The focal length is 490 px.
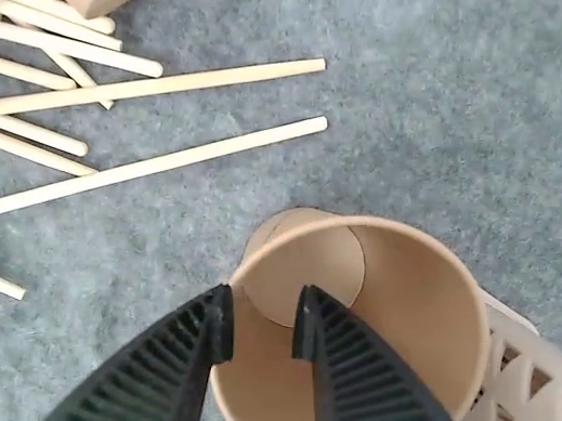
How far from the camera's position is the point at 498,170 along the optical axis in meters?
0.215

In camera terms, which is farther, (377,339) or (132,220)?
(132,220)

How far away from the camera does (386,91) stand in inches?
7.99

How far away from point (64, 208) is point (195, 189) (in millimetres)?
52

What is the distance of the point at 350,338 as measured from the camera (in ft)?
0.361

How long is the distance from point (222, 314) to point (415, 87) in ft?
0.437

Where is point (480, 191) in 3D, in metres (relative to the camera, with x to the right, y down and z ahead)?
(0.087, -0.008, 0.215)

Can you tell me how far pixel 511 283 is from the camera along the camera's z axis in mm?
224

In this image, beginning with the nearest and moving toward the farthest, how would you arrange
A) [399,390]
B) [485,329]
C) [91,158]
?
[399,390] < [485,329] < [91,158]

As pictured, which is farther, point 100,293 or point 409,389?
point 100,293

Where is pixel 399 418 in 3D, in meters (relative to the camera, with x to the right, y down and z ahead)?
(0.021, 0.037, 0.086)

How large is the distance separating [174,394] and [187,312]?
0.031 meters

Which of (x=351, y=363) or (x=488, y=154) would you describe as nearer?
(x=351, y=363)

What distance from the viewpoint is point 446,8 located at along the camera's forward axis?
20.0cm

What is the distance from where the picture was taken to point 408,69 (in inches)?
7.98

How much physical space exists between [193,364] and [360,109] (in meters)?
0.136

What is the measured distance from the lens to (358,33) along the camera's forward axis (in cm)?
19.8

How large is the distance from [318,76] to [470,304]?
0.348 ft

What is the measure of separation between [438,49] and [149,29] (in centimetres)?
11.5

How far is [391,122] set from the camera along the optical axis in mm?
206

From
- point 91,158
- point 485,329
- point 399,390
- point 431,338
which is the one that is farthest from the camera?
point 91,158

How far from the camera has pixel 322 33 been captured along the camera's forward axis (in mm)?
196

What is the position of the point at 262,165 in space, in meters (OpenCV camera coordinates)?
(-0.008, -0.019, 0.202)
